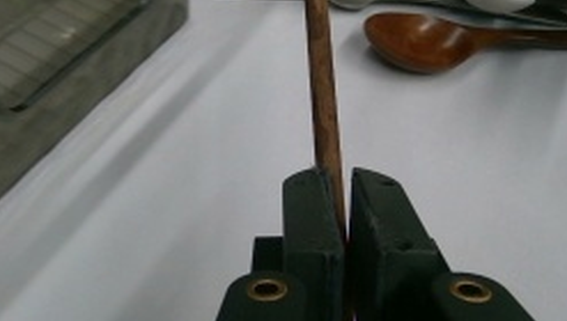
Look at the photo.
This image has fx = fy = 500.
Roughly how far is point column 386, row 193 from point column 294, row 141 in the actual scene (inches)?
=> 5.3
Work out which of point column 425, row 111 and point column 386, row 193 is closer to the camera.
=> point column 386, row 193
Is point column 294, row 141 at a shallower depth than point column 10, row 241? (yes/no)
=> no
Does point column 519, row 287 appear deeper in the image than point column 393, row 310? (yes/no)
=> yes
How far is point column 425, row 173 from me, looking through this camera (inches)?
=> 8.8
